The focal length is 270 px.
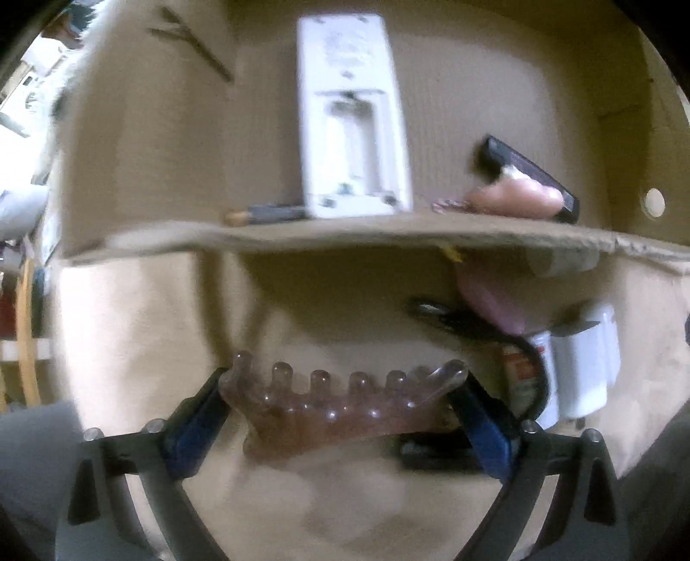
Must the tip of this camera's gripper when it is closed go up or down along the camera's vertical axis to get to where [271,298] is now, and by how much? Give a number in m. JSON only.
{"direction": "up", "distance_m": 0.032}

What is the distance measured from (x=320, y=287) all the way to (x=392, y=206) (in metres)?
0.05

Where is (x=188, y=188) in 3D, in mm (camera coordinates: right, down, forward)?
(-97, -66, 138)

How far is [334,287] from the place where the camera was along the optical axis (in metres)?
0.13

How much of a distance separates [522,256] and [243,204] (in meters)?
0.16

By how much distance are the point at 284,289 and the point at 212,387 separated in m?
0.06

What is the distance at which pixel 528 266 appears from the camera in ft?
0.42

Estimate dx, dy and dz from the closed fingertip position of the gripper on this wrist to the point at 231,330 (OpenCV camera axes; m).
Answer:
(-0.058, -0.015, 0.001)

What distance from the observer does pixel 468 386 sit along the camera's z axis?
0.300 ft

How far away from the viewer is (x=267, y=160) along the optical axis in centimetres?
13.5

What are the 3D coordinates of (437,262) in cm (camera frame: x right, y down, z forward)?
(4.9, -1.6, 13.2)

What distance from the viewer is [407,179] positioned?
0.12m

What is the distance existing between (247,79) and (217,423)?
193 mm

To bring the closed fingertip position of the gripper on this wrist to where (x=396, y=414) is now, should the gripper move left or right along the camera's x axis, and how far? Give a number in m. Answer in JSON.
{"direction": "right", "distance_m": 0.022}

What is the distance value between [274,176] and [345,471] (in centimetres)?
16.8

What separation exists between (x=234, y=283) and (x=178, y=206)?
2.67 inches

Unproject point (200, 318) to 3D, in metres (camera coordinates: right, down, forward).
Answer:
(-0.079, 0.014, 0.133)

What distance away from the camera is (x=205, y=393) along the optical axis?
8.6cm

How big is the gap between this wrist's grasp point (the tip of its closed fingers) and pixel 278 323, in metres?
0.04

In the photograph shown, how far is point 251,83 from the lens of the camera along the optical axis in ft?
0.40

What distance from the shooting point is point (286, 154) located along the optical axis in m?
0.13

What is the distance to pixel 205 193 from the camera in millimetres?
137
